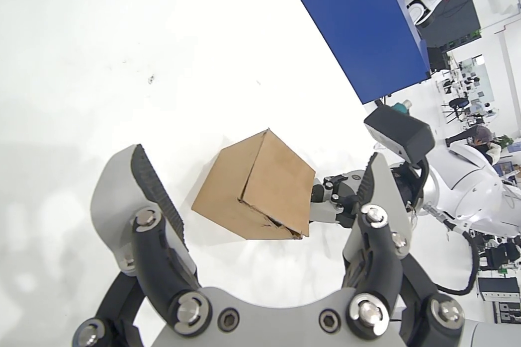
Does the carton stretch wider than 5.6 cm?
Answer: yes
What's the z-distance of the carton from the camera, in centimeters? A rough figure will do. Tell me briefly.
Answer: The carton lies at roughly 20 cm from the camera.
